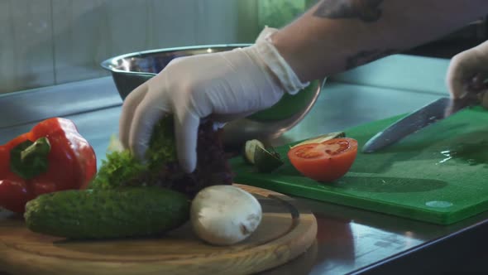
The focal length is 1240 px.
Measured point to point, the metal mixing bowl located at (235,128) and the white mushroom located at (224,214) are 37 centimeters apart.
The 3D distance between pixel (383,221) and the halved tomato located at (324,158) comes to 10 centimeters.
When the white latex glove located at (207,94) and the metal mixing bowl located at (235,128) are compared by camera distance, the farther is the metal mixing bowl.
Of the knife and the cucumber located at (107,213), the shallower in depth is the cucumber.
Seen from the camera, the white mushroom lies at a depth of 103 centimeters.
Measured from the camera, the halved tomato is 121 centimeters away.
